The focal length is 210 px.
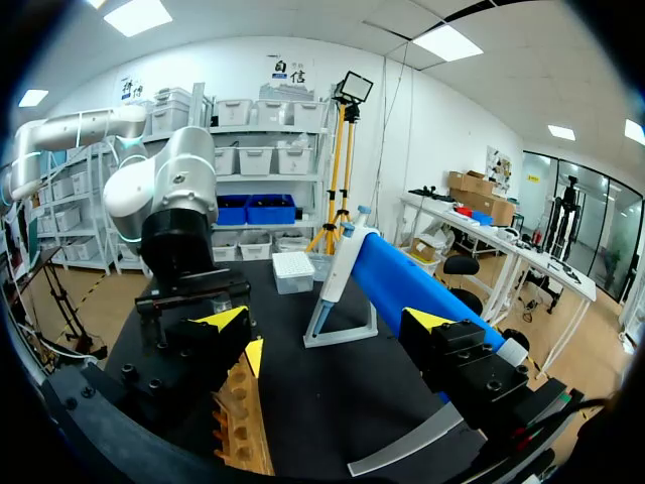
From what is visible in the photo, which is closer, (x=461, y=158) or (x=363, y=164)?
(x=363, y=164)

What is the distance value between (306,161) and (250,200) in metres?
0.723

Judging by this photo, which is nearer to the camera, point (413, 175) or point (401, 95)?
point (401, 95)

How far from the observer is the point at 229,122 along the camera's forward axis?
1427mm

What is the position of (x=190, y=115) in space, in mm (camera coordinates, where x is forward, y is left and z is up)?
(1290, 1130, 1001)

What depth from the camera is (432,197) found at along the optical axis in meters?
2.040

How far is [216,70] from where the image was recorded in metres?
1.544

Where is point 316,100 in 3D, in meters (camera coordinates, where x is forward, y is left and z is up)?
(2.001, 0.109, 1.491)

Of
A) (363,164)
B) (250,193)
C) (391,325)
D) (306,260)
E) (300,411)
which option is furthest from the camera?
(363,164)

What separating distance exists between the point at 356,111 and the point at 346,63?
0.966 m

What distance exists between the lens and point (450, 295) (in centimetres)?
15.3

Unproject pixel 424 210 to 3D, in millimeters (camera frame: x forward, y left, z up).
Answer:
(2047, -1022, 268)

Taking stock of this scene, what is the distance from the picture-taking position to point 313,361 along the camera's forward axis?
1.197 feet

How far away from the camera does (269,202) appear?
2.068 m

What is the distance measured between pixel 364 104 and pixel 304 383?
103.74 inches

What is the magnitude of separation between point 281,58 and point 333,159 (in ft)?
4.700

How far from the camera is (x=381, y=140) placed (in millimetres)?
2374

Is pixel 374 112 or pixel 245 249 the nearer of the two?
pixel 245 249

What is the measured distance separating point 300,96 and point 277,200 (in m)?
1.176

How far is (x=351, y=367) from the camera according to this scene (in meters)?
0.354

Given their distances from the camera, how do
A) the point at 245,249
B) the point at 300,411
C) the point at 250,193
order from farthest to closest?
the point at 250,193
the point at 245,249
the point at 300,411

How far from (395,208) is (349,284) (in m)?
2.403

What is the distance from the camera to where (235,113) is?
1401 mm
